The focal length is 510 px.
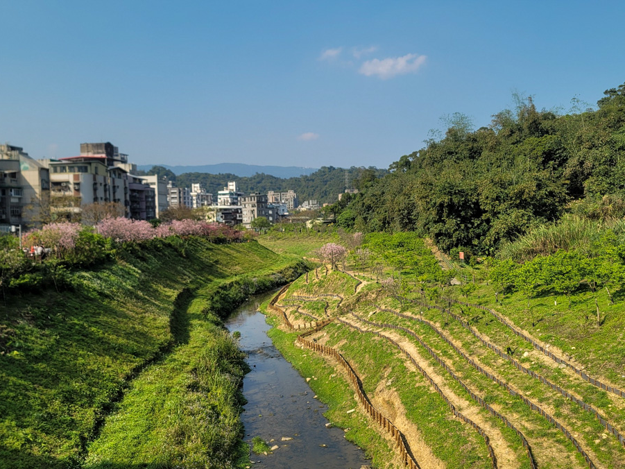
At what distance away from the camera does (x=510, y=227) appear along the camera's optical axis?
46.0 meters

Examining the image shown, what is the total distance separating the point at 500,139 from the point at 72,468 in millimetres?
71789

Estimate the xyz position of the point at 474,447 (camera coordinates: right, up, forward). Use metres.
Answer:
(5.84, -7.68, 18.33)

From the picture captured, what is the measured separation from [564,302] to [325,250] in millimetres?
37373

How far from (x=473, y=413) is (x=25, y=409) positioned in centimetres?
1796

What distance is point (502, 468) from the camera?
659 inches

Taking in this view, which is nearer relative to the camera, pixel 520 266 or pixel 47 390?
pixel 47 390

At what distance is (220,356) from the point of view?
107 feet

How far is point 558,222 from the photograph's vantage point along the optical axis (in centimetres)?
4344

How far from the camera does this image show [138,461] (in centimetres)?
1896

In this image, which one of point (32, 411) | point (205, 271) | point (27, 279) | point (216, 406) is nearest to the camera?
point (32, 411)

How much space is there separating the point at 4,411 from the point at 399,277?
3038cm

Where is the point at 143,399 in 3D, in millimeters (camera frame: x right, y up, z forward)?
(-8317, -8131, 24758)

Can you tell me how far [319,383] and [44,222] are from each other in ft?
184

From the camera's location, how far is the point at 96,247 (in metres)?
44.0

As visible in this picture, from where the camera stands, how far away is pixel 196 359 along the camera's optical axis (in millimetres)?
31597

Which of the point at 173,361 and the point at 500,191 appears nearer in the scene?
the point at 173,361

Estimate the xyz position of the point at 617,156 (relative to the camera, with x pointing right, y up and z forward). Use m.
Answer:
(31.01, 7.94, 51.82)

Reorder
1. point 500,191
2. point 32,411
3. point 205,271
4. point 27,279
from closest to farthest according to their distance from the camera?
point 32,411 → point 27,279 → point 500,191 → point 205,271

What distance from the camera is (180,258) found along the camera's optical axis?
2569 inches

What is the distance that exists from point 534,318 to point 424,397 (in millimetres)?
7266

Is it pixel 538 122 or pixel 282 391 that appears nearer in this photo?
pixel 282 391

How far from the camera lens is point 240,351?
3704cm
